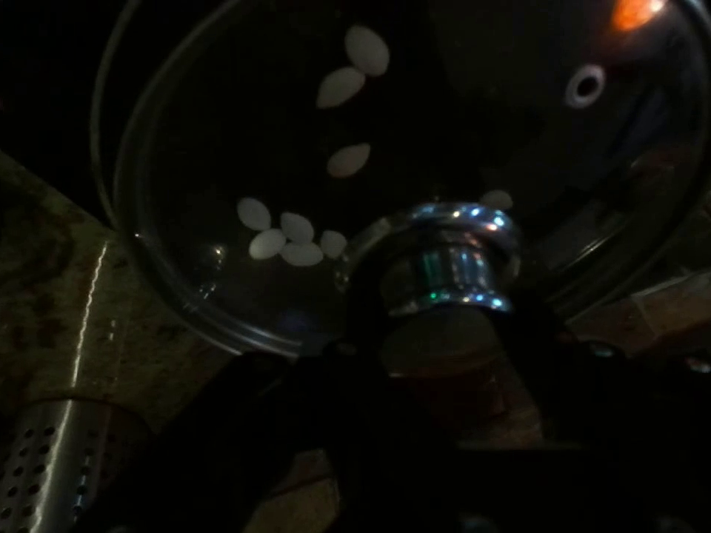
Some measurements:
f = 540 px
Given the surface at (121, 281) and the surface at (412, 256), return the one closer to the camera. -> the surface at (412, 256)
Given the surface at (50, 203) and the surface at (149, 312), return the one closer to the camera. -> the surface at (50, 203)
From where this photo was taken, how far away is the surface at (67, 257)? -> 327 millimeters
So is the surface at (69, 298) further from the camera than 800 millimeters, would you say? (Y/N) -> N
